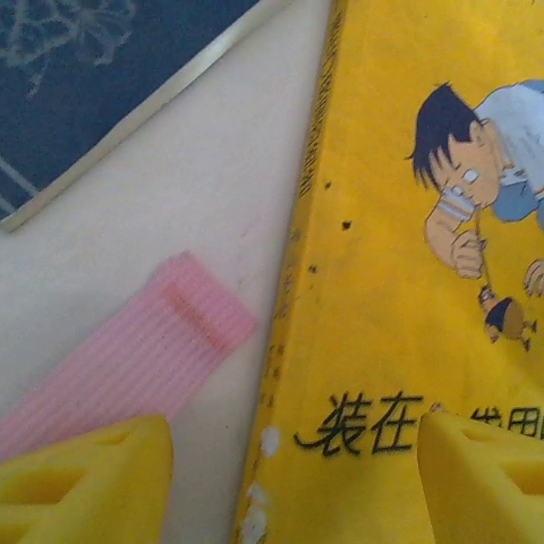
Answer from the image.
Which direction, as seen by the camera, would carry the navy book at <39, 85> away from the yellow booklet at <466, 271> rather than toward it: left or right?
(A) left
(B) right
Answer: A
To touch the navy book at <39, 85> and then the yellow booklet at <466, 271>, should the gripper travel to the right or left?
(A) right
(B) left
Answer: A
